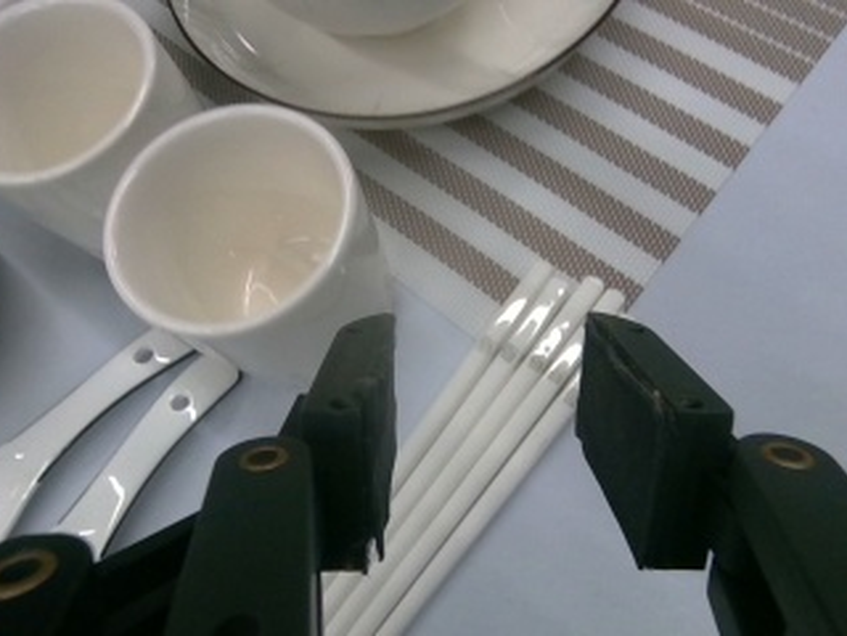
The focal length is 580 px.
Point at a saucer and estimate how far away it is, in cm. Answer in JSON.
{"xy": [414, 78], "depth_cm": 22.3}
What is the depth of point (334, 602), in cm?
16.9
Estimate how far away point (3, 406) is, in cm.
20.0
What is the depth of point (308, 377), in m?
0.173
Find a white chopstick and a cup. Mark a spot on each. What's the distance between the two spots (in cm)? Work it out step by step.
White chopstick: at (419, 544), depth ≈ 17.2 cm
Cup: at (247, 263), depth ≈ 18.6 cm
Offset in the image plane ≈ 10.2 cm
Depth offset = 18.6 - 17.2 = 1.4 cm
Distance = √(offset in the image plane² + depth offset²) = √(10.2² + 1.4²) = 10.3 cm
